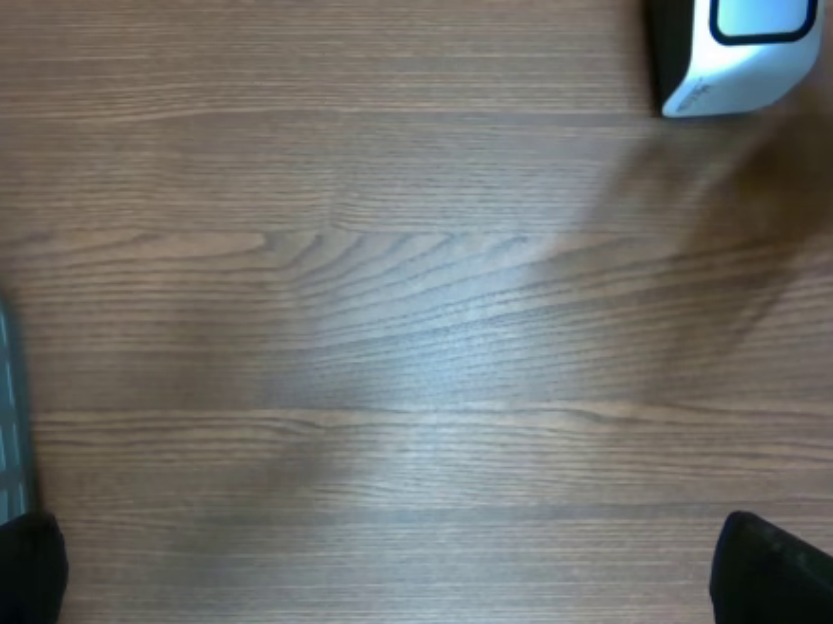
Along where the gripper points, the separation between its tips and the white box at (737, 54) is 0.37 metres.
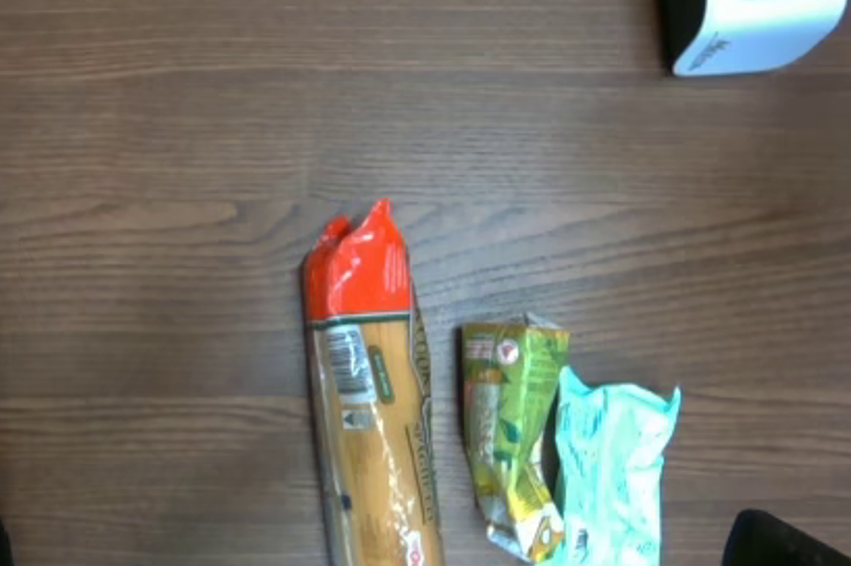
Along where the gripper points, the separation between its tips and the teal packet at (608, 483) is 0.25 metres.
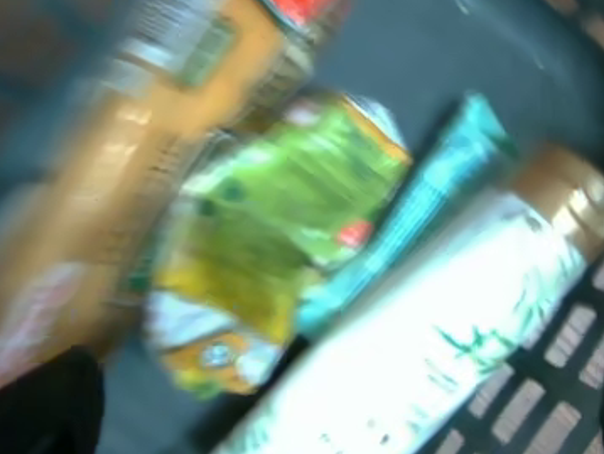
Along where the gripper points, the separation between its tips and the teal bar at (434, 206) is 0.14 metres.
